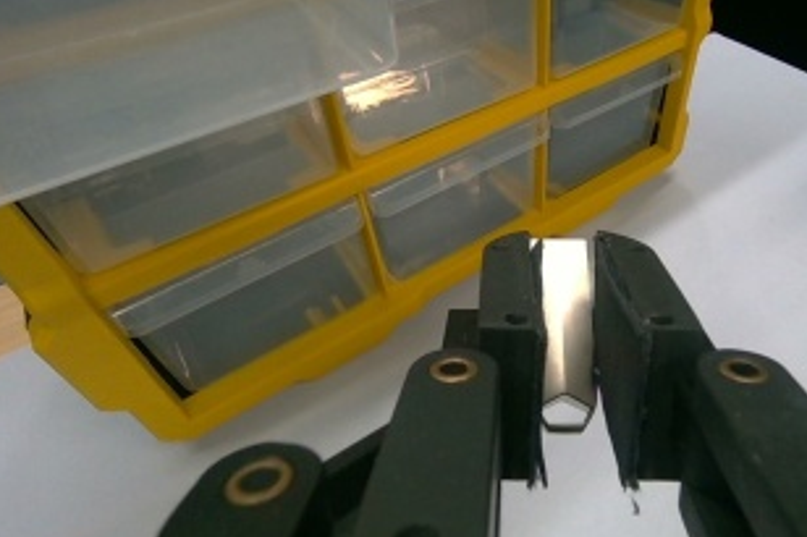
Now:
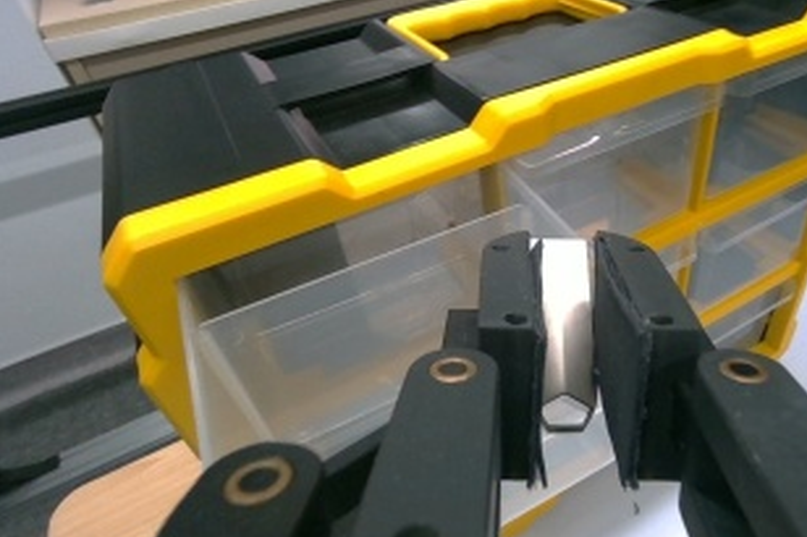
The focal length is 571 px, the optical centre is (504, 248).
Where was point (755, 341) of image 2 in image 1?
[646, 144]
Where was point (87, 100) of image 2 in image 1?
out of view
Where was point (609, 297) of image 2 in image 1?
on the gripper
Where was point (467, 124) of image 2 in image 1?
out of view
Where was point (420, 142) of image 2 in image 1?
out of view
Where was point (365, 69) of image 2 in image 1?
out of view
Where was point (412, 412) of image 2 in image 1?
on the gripper
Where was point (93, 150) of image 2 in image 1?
out of view
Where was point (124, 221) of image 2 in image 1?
out of view
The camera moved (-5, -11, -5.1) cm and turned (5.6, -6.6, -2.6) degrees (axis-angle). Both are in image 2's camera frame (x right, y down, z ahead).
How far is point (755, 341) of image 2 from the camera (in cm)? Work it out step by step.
Same point in image 1: (646, 144)
Lens distortion: small
Corrected for the turn = (646, 144) rotated by (-5.6, 6.6, 2.6) degrees = (719, 206)
Disparity in y = 206 - 341 = -135 px
Pixels from centre = 206 - 248 = -42 px
Depth = (focal length * move down - pixels from centre * move ahead) / disparity = (571 * (-11) - (-42) * (-5.1)) / (-135) = (-6281 - 214.2) / (-135) = -6495.2 / (-135) = 48.1 cm
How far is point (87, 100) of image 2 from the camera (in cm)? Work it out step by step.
Same point in image 1: out of view, so can't triangulate
Depth by eye ~ 83.4 cm
